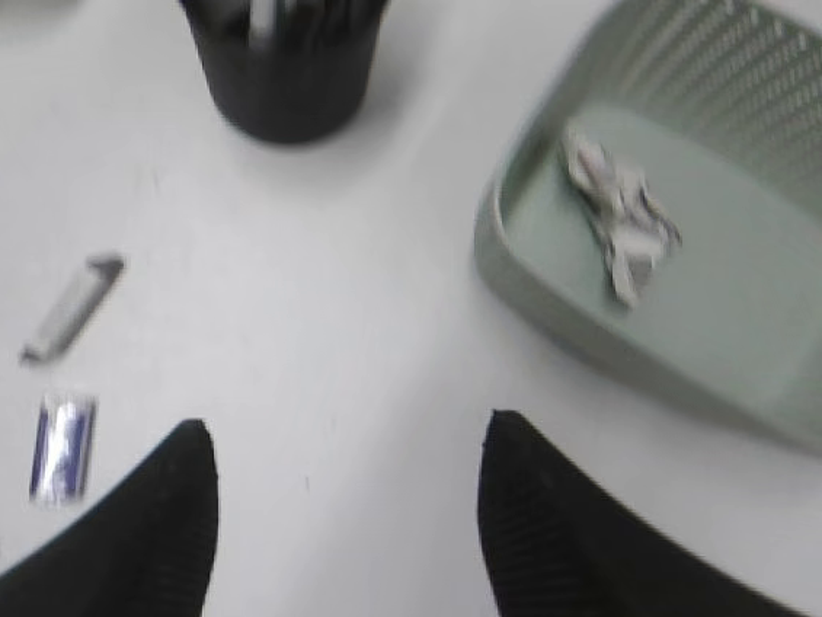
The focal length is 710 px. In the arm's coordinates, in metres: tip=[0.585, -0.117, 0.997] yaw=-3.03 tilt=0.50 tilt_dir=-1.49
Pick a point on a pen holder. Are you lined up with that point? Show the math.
Pen holder: pixel (280, 93)
Spot straight below the gripper: (334, 409)
Error right in the picture: about -0.023 m
Error up in the picture: about 0.131 m
Picture right, in the arm's axes = (cos(yaw), sin(yaw)) = (cos(-3.03), sin(-3.03)) = (-0.994, -0.111)
Picture up, in the arm's axes = (-sin(yaw), cos(yaw)) = (0.111, -0.994)
Move = error right * picture right + error up * picture up = -0.023 * (-0.994, -0.111) + 0.131 * (0.111, -0.994) = (0.037, -0.128) m
New position = tip + move = (0.585, -0.117) + (0.037, -0.128) = (0.622, -0.245) m
Distance to move = sqrt(0.037^2 + (-0.128)^2) = 0.133 m
Lined up (within 0.02 m)? 0.133 >= 0.02, so no
